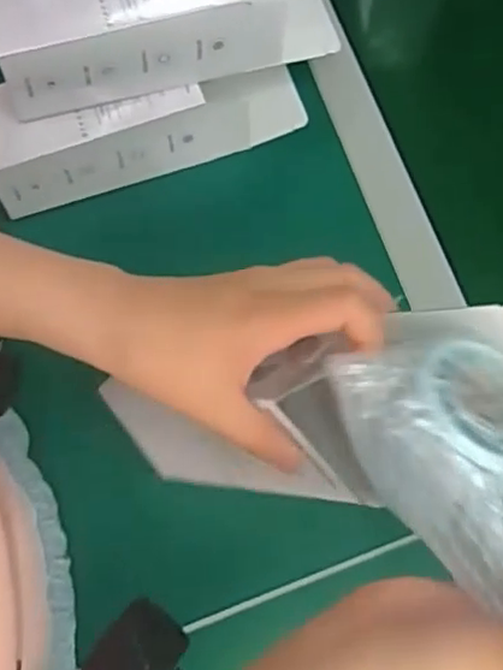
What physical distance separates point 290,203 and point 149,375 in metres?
0.326

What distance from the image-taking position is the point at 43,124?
492mm

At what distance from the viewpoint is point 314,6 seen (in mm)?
516

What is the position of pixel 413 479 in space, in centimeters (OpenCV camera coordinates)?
(6.3, 5.1, 29.0)

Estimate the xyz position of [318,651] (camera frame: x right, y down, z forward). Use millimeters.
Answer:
(25, 105, 280)

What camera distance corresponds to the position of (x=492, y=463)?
280 mm

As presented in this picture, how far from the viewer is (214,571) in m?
0.523

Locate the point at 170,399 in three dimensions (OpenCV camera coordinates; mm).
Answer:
(-34, 24, 321)

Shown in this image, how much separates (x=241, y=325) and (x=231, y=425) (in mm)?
47

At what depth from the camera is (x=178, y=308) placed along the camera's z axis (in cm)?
30.9

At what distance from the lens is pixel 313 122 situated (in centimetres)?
56.7

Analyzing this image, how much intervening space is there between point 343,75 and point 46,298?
333 mm

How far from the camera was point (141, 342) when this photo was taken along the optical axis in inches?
12.29

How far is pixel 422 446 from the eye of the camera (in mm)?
280

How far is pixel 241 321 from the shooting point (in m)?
0.300

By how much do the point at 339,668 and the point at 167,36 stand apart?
0.367m

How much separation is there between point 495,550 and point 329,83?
385mm
